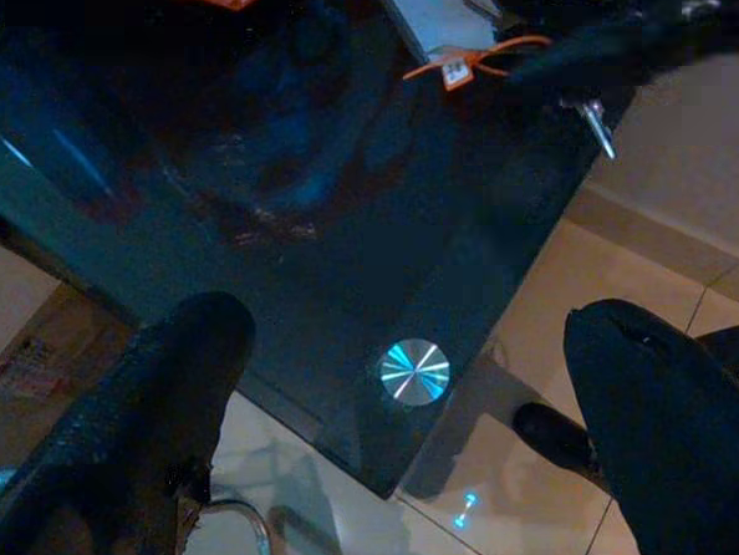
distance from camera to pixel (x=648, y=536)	0.073 metres
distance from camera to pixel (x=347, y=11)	0.294 metres
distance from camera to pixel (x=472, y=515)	0.694 metres
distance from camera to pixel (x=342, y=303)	0.225 metres
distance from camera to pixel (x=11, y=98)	0.290 metres
